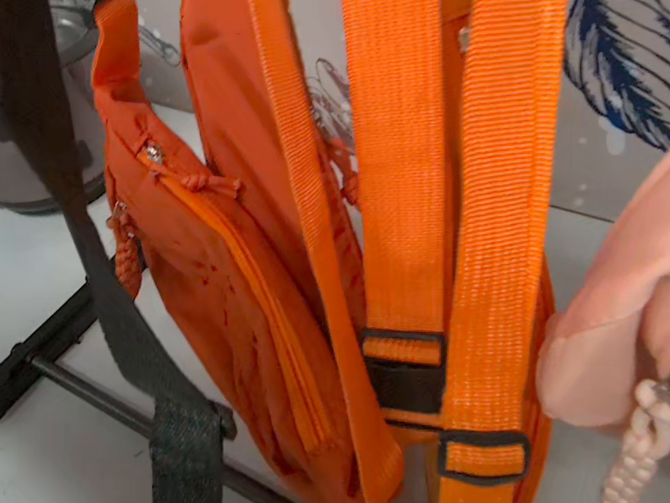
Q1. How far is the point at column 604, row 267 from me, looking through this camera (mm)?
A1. About 232mm from the camera.

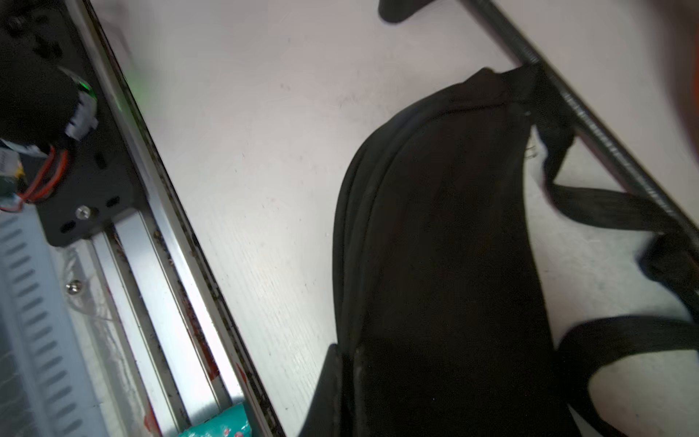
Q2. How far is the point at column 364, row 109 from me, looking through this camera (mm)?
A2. About 210mm from the camera.

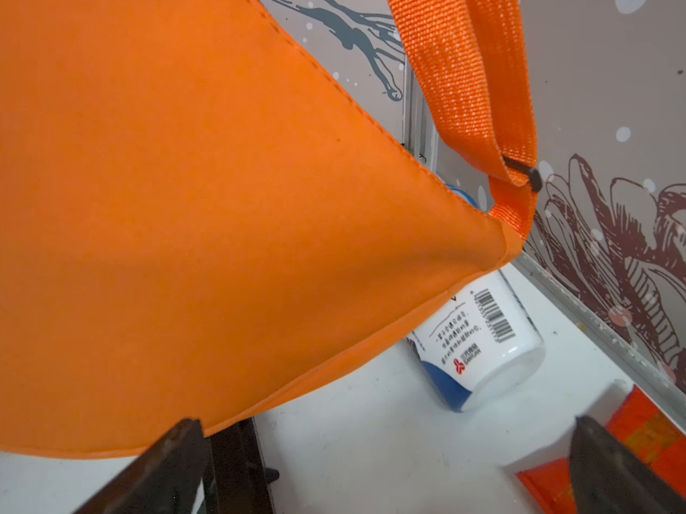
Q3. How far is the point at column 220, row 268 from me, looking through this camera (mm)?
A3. About 122mm from the camera.

